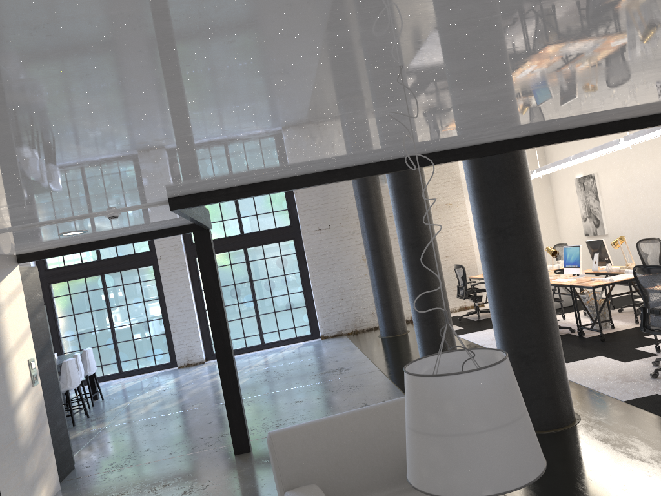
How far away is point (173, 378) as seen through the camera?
10.7 metres

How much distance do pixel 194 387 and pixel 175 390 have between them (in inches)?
13.6

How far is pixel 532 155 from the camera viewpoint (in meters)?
12.6

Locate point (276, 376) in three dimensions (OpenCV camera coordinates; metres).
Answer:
(-0.85, 1.89, 9.06)

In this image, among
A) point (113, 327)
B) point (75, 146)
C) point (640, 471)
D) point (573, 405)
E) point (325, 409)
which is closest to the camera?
point (75, 146)

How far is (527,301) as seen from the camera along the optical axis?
4654mm

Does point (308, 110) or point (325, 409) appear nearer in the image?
point (308, 110)

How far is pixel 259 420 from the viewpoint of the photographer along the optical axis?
21.8 feet

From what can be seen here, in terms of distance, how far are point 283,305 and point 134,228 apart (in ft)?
24.2

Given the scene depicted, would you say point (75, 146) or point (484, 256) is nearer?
point (75, 146)

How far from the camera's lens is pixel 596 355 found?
6701 millimetres

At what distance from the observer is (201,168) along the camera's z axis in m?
2.90

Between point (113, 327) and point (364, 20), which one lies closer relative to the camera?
point (364, 20)

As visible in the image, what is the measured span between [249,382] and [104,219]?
17.5 feet

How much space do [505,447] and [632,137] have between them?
6.64m

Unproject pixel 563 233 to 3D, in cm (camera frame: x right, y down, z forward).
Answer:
(508, -51, 1246)

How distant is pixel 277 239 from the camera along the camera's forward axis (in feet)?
40.4

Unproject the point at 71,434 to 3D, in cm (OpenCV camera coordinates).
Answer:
(-348, 238, 769)

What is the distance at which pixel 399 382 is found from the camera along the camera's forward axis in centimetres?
721

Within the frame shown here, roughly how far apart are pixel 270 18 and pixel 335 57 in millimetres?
366

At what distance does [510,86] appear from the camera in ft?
7.74

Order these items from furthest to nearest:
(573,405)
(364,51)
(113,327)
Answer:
(113,327)
(573,405)
(364,51)

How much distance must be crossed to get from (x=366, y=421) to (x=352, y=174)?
1571mm
